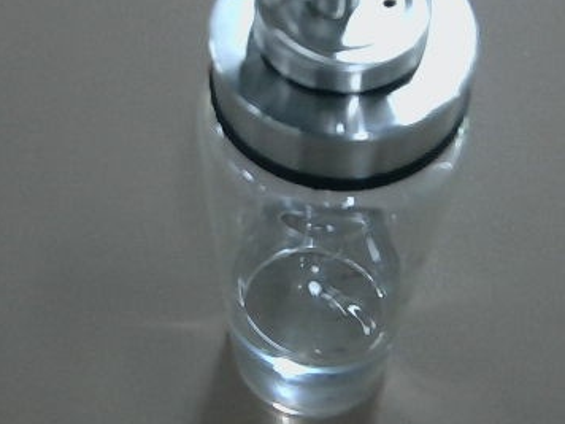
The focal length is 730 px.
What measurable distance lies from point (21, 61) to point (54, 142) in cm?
5.0

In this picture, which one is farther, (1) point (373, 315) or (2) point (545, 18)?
(2) point (545, 18)

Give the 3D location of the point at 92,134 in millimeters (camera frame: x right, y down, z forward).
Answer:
(-83, -34, 321)

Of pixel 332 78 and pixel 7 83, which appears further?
pixel 7 83

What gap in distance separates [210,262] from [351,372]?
8.9 cm

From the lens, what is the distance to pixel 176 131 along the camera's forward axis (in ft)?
1.05

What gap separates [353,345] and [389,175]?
0.08 meters

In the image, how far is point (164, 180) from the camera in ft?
1.02

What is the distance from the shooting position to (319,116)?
128mm

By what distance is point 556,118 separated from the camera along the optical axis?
12.94 inches

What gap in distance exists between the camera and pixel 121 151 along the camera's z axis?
0.32 m

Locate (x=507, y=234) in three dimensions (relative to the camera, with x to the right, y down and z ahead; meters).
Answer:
(0.092, 0.009, 0.301)

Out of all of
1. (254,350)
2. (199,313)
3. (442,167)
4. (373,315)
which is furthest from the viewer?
(199,313)

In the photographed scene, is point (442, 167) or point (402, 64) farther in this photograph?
point (442, 167)

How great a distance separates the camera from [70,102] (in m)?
0.33

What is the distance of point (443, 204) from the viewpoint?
30.6 centimetres

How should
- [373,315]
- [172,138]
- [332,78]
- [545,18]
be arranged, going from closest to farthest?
[332,78], [373,315], [172,138], [545,18]

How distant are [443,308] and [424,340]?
0.01 m

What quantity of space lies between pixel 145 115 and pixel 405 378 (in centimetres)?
15.8

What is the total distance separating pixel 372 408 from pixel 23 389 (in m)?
0.13

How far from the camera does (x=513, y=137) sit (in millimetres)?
324

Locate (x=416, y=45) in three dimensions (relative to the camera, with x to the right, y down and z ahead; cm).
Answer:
(2.3, -2.9, 12.7)

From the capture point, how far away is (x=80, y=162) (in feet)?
1.03
